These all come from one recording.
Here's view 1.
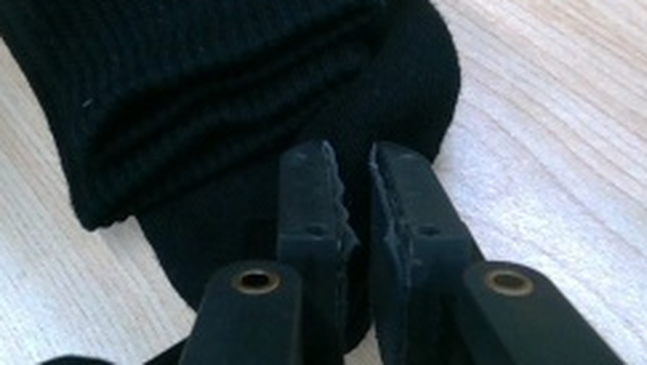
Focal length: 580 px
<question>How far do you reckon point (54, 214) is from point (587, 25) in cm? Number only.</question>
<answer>13.7</answer>
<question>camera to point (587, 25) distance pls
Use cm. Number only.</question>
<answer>13.4</answer>
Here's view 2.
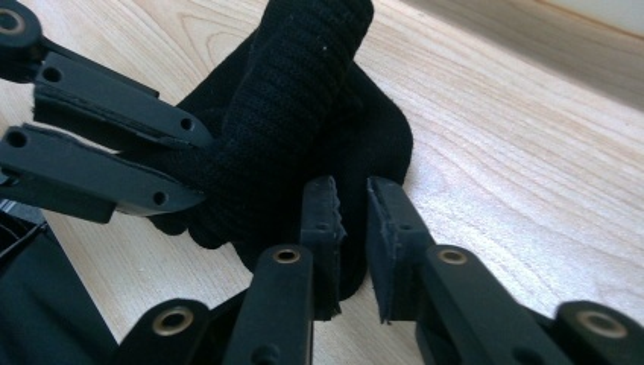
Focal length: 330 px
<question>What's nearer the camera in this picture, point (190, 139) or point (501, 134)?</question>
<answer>point (190, 139)</answer>
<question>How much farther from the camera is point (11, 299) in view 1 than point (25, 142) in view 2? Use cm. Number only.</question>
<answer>7.8</answer>
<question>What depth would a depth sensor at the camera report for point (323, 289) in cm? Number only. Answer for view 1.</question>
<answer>6.7</answer>
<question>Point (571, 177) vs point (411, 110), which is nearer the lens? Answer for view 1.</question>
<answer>point (411, 110)</answer>
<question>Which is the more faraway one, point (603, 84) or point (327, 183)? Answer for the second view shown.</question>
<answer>point (603, 84)</answer>
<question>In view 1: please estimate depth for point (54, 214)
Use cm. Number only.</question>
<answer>14.5</answer>
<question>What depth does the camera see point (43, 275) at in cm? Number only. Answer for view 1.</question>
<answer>14.2</answer>
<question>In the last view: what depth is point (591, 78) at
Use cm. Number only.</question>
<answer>11.7</answer>
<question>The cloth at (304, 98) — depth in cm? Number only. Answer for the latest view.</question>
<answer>8.4</answer>
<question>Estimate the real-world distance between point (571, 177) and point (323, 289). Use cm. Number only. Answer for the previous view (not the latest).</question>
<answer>8.3</answer>
